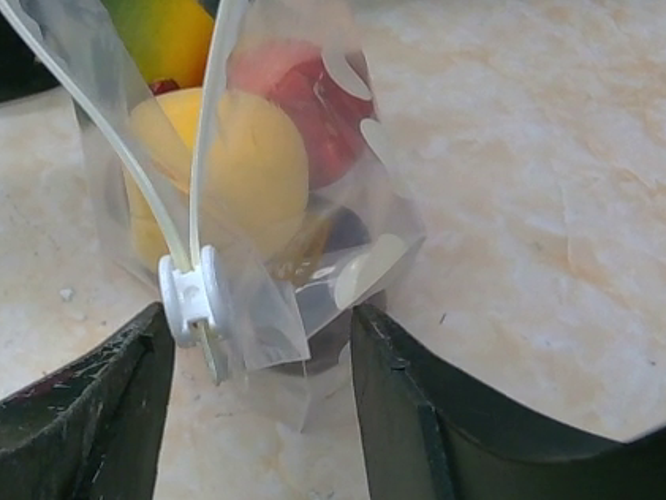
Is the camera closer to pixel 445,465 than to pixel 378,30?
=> Yes
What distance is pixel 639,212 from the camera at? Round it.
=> 41 centimetres
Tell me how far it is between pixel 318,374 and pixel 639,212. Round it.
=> 24 centimetres
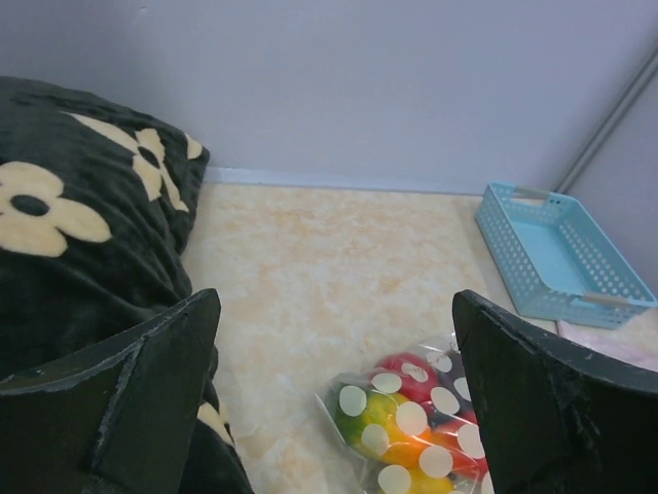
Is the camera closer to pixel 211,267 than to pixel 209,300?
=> No
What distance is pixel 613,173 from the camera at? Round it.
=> 89 centimetres
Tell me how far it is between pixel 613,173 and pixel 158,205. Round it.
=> 94 centimetres
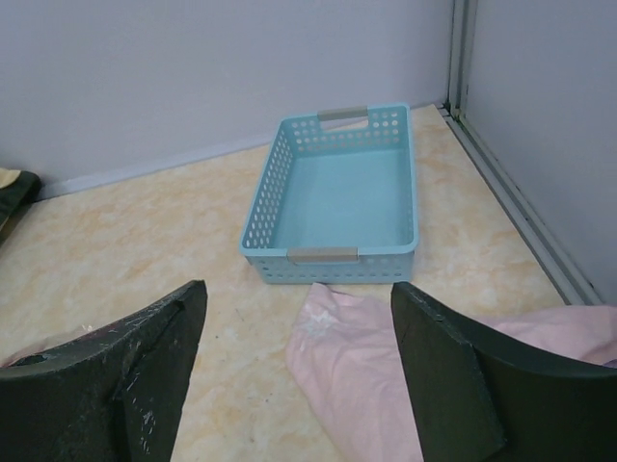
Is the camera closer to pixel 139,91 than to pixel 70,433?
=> No
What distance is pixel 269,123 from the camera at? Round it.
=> 75 centimetres
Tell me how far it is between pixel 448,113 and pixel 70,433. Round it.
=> 77 centimetres
